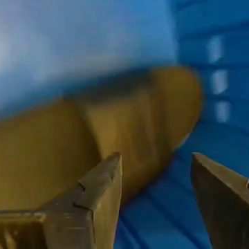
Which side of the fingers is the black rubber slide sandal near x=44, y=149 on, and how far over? 3.4in left.
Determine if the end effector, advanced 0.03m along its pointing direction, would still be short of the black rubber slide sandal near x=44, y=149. Yes.
